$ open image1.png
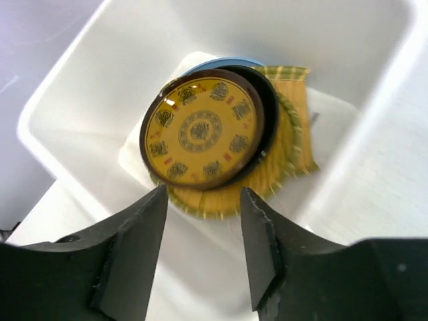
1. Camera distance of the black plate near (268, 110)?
about 0.280 m
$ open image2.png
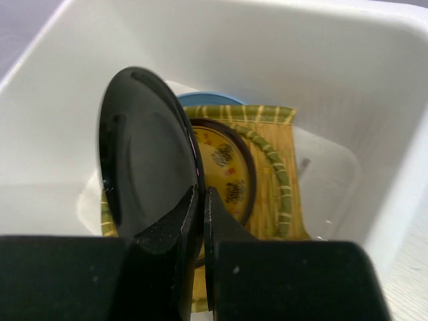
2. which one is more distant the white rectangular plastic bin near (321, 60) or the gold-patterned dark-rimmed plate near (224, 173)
the gold-patterned dark-rimmed plate
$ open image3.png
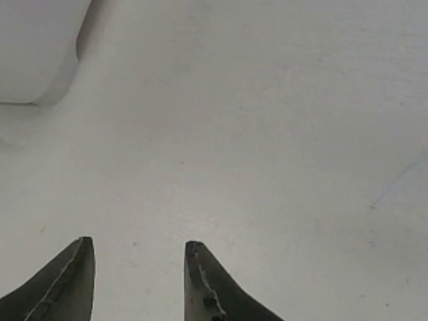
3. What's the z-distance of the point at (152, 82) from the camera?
about 0.464 m
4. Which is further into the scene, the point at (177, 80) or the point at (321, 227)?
the point at (177, 80)
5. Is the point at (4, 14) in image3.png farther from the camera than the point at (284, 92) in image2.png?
yes
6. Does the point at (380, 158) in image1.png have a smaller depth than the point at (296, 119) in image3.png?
yes
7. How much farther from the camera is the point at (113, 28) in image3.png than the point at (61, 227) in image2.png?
0.202 m
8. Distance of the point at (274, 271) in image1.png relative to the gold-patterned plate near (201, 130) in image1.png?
about 0.256 m
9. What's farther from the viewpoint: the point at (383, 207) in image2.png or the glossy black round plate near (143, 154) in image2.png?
the glossy black round plate near (143, 154) in image2.png
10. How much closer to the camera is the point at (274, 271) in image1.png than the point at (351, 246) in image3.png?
0.268 m
